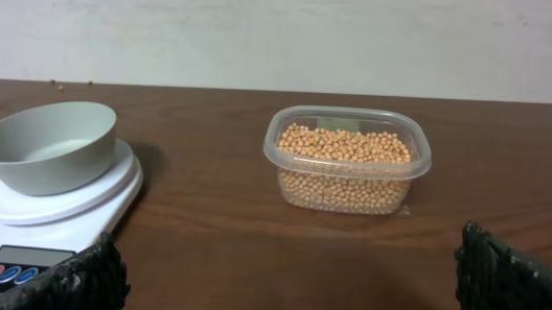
**Tell me whether the scale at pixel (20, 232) is left or right of the end effector.**
Left.

**Which way is the bowl at pixel (46, 148) from the gripper, left or right?**
Left.

**Robot, how far forward along the tool axis is the scale from your fingertips?**
6.4 inches.

